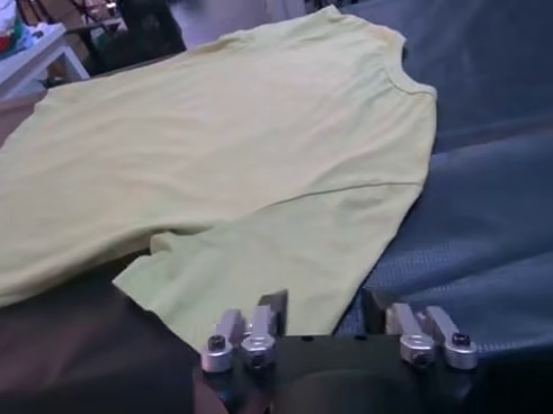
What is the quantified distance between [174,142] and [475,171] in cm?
29.9

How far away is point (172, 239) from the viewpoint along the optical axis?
0.305 meters

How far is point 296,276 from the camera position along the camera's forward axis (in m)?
0.250

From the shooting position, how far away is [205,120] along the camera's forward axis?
0.420 meters

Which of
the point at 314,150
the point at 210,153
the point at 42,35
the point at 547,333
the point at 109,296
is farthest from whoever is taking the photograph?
the point at 42,35

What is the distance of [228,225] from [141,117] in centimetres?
24.8

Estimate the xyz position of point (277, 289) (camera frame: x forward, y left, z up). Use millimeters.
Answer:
(249, -1, -55)

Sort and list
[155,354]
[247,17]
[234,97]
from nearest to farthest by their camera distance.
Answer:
[155,354]
[234,97]
[247,17]

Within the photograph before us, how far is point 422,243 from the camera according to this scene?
0.236 meters

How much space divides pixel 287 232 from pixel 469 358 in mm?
161

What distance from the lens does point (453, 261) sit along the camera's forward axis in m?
0.220

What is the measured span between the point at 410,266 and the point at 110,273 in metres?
0.230

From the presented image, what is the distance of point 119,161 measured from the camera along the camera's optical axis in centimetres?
41.6

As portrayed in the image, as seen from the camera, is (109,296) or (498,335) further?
(109,296)

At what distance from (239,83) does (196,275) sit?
270 mm

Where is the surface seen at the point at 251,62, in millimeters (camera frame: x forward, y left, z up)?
(487, 31, 187)

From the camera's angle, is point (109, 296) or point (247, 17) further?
point (247, 17)

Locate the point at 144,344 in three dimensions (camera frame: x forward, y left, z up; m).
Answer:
(0.251, 0.087, -0.091)

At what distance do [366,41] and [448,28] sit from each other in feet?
0.304

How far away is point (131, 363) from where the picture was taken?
0.245 m

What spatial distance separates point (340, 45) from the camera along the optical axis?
447 millimetres

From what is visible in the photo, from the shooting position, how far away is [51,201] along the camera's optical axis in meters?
0.401

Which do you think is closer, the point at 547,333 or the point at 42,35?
the point at 547,333
